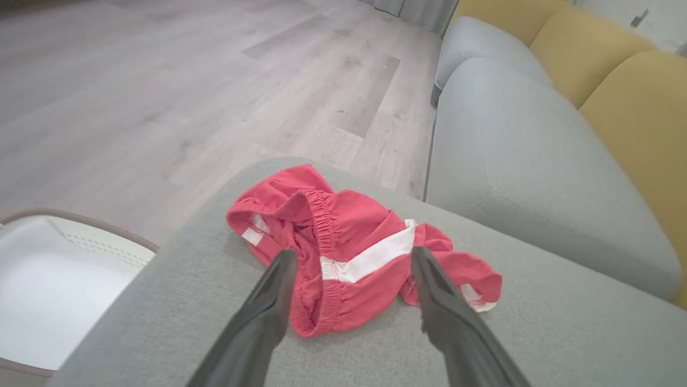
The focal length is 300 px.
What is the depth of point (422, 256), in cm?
9.8
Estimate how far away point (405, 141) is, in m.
1.350
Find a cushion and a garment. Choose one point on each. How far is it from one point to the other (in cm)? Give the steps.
Cushion: at (328, 375), depth ≈ 24.5 cm
Garment: at (340, 218), depth ≈ 26.8 cm
Difference across the image ≈ 13.2 cm
Depth difference = 26.8 − 24.5 = 2.3 cm
Straight-line distance = √(difference across the image² + depth difference²) = √(13.2² + 2.3²) = 13.4 cm
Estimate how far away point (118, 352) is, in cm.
22.9
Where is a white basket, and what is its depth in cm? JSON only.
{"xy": [37, 296], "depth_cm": 46.3}
